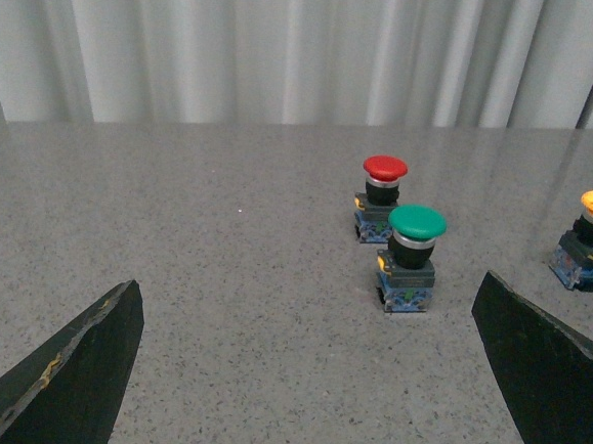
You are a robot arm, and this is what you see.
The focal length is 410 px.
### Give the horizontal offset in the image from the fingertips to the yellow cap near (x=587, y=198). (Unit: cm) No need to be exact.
Should be 24 cm right.

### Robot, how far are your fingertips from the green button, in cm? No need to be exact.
I'd put it at 20 cm.

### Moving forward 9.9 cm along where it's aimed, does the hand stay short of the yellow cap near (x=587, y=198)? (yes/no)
yes

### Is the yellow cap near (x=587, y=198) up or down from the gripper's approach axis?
Shift down.

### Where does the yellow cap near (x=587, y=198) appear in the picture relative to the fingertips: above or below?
The yellow cap near (x=587, y=198) appears above the fingertips in the picture.

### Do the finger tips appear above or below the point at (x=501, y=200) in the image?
In the image, the finger tips are below the point at (x=501, y=200).

